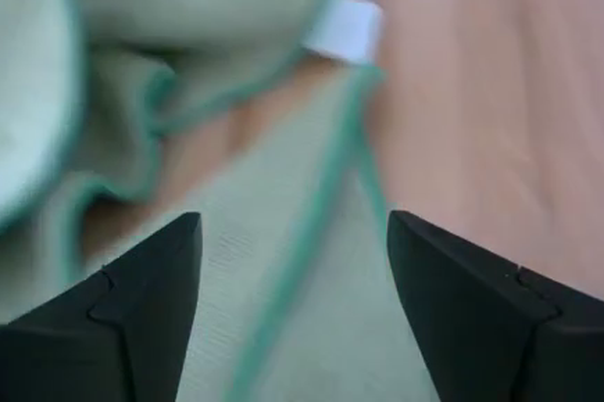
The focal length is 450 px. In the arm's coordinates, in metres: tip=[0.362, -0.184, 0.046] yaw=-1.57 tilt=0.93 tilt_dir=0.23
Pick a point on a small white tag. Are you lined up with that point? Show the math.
Small white tag: at (343, 36)
Where the gripper would land if lowered straight down: (327, 280)
Offset right in the picture ≈ 0.015 m
Offset up in the picture ≈ 0.102 m
Picture right, in the arm's axes = (cos(yaw), sin(yaw)) = (cos(-1.57), sin(-1.57)) = (0.001, -1.000)
Picture up, in the arm's axes = (-sin(yaw), cos(yaw)) = (1.000, 0.001)
Move = offset right × picture right + offset up × picture up = 0.015 × (0.001, -1.000) + 0.102 × (1.000, 0.001) = (0.102, -0.015) m
New position = tip + move = (0.362, -0.184) + (0.102, -0.015) = (0.464, -0.199) m
Length of the move = √(0.102² + (-0.015)²) = 0.103 m
Lined up (within 0.02 m)? 0.103 ≥ 0.02, so no
